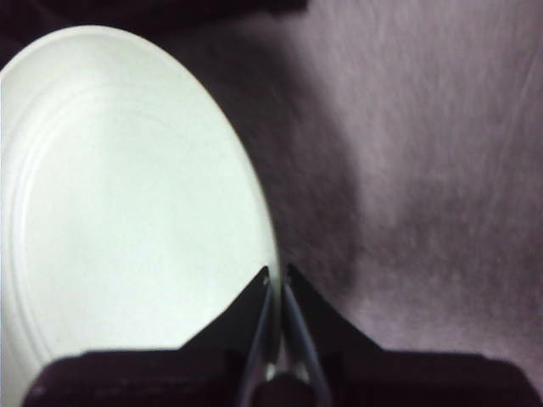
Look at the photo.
[request] Does the camera see pixel 503,68 from a shorter distance than pixel 206,164? Answer yes or no.
[reply] yes
